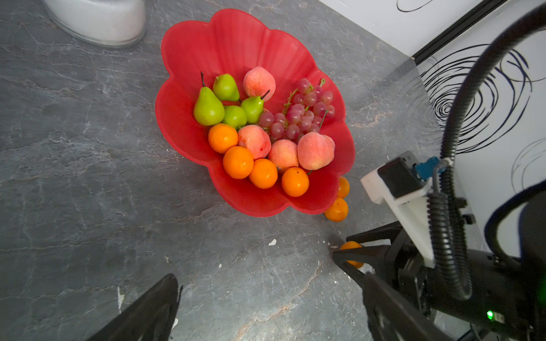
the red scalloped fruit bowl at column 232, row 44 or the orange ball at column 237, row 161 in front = the orange ball
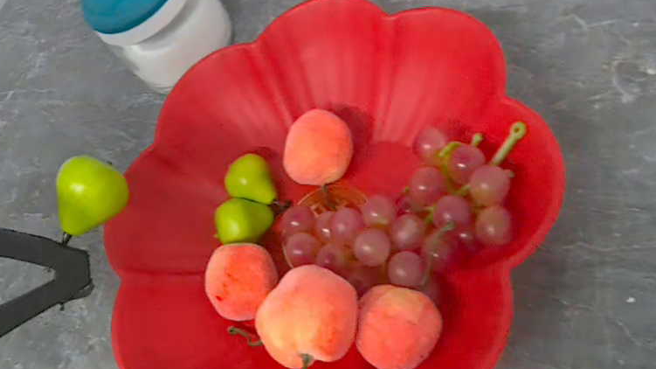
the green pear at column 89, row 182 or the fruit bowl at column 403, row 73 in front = the green pear
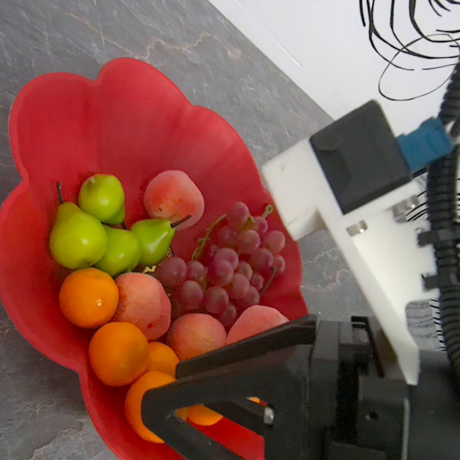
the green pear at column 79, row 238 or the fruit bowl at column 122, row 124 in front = the green pear
